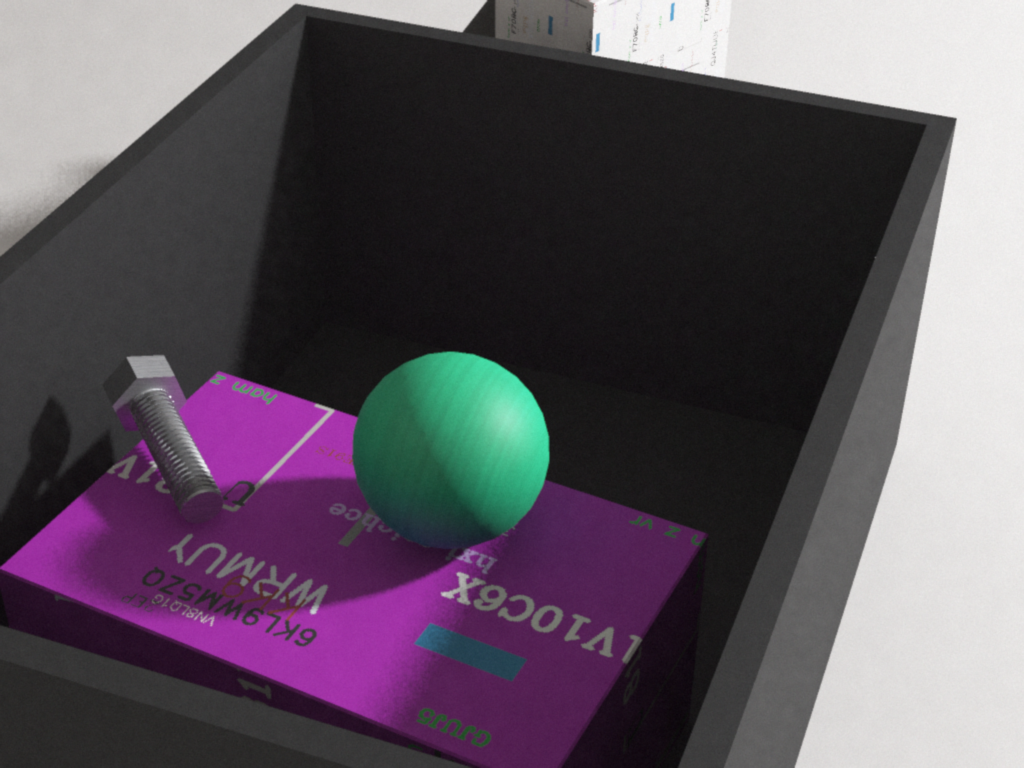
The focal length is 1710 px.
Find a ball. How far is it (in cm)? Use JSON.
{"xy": [450, 450], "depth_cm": 54.7}
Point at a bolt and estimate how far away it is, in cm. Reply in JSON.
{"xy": [164, 432], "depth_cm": 61.2}
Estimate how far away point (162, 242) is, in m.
0.69
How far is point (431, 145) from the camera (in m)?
0.79
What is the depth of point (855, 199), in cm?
72.2
